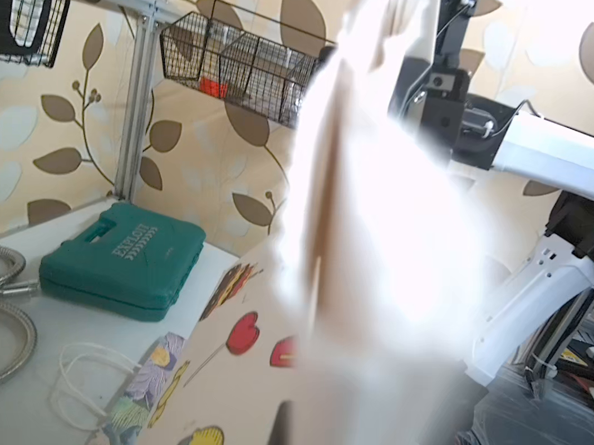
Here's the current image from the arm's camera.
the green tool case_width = 20 centimeters
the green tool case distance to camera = 59 centimeters
